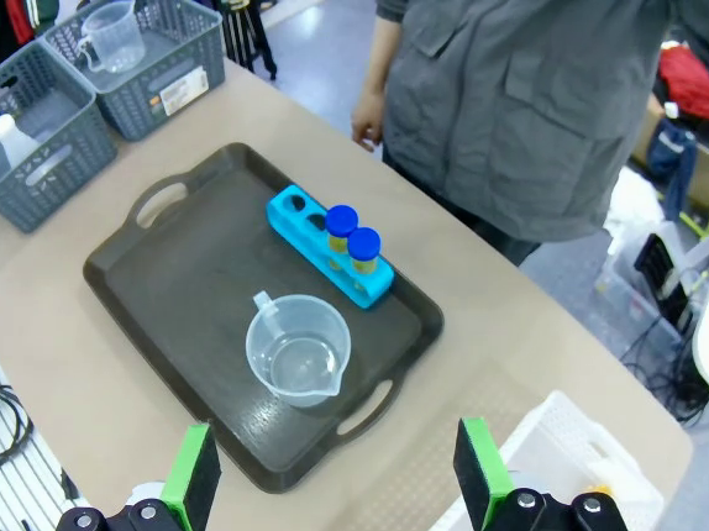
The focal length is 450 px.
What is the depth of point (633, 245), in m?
1.517
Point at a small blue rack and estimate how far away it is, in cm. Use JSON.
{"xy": [295, 215], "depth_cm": 51.6}
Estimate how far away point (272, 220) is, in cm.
55.7
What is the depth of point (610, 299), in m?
1.488
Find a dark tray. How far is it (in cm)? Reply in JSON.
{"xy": [177, 280], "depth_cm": 54.6}
